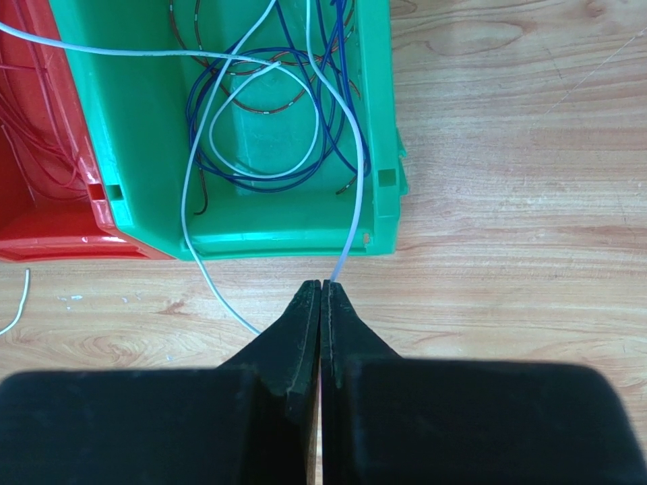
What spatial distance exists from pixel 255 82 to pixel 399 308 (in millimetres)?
160

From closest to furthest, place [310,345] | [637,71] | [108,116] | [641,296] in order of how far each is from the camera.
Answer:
[310,345] → [108,116] → [637,71] → [641,296]

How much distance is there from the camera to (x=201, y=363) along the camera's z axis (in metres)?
0.320

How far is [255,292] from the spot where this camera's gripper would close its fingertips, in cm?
14.6

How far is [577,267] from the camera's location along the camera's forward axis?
0.250 metres

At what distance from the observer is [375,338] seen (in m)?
0.094

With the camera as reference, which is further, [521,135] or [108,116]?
[521,135]

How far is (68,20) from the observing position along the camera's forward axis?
0.504 feet

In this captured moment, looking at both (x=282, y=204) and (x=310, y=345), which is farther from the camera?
(x=282, y=204)

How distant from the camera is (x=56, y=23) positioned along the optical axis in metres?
0.156

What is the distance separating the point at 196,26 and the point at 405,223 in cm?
15.4

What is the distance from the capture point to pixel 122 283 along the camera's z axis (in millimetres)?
300

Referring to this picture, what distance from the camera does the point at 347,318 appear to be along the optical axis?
105 mm

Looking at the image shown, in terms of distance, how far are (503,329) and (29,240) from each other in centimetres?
28.6

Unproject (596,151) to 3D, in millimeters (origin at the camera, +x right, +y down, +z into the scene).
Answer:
(141, -47, 223)

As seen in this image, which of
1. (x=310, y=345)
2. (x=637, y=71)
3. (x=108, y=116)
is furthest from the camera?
(x=637, y=71)

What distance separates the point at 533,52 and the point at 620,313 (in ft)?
0.531

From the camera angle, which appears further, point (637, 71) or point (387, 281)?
point (387, 281)

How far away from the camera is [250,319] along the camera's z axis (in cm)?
29.7

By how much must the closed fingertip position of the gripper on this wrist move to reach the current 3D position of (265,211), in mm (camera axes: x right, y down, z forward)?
(-30, -34, 86)

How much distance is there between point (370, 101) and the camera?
0.153m

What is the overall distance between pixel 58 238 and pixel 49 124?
0.238ft

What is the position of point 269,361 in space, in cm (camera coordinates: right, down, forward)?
(-1.0, 2.2, 7.9)

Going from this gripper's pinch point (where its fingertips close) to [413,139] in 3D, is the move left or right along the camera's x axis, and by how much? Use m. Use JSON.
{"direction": "right", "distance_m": 0.050}

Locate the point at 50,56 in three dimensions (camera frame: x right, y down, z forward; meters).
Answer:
(-0.103, -0.070, 0.161)

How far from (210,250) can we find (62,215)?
0.104m

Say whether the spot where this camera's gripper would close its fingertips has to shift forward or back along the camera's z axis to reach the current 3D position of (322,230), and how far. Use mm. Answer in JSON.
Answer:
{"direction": "forward", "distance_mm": 65}
